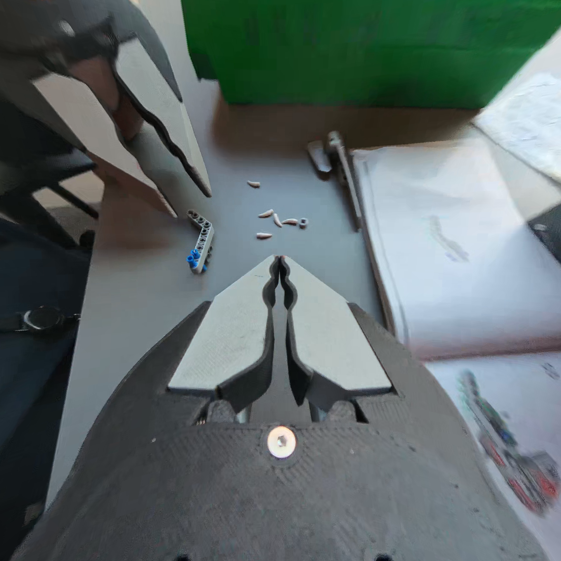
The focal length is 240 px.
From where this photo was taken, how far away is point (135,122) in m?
Roughly 0.223 metres from the viewpoint.

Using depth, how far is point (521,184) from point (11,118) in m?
The distance is about 0.499 metres.

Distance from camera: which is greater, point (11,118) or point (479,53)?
I'd go with point (11,118).

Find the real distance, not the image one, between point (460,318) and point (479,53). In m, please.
0.213 metres

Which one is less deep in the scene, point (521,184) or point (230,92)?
Point (521,184) is closer to the camera.

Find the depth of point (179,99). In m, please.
It's 0.169 metres away.

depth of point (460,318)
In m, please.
Close to 0.157 metres.

